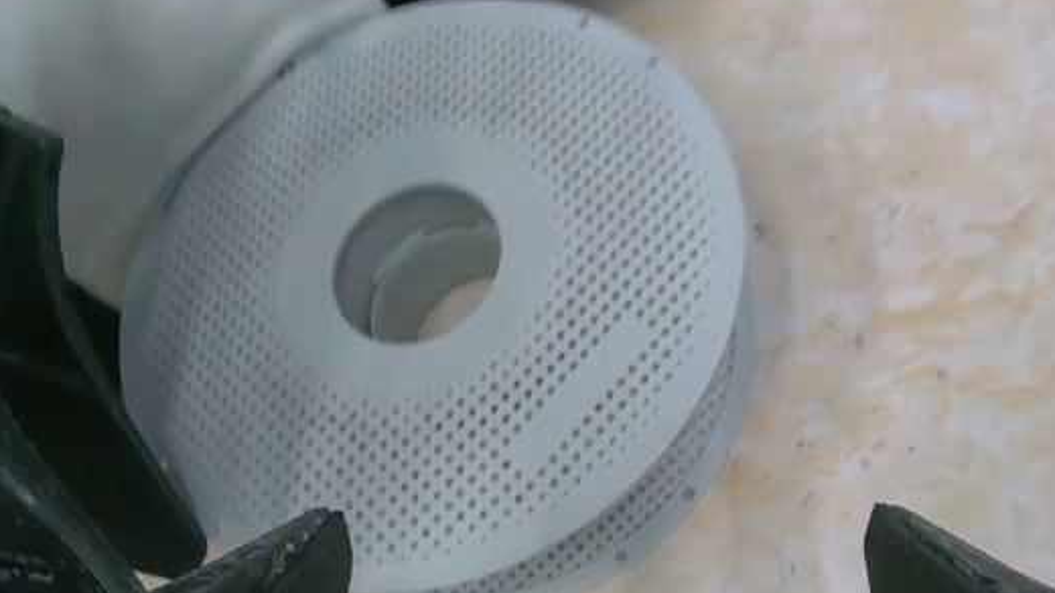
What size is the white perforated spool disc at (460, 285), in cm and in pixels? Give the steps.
True size ≈ 19.2 cm
Opposite edges: (195, 508), (692, 90)
Apparent size = √((692 - 195)² + (508 - 90)²) = 649 px
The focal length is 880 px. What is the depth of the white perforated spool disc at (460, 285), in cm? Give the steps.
Depth = focal length × true size / apparent size = 880 × 19.2 / 649 = 26.0 cm
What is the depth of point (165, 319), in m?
0.277
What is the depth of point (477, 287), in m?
0.327
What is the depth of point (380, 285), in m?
0.300
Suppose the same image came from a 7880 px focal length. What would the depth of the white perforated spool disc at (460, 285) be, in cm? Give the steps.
Depth = focal length × true size / apparent size = 7880 × 19.2 / 649 = 233.1 cm
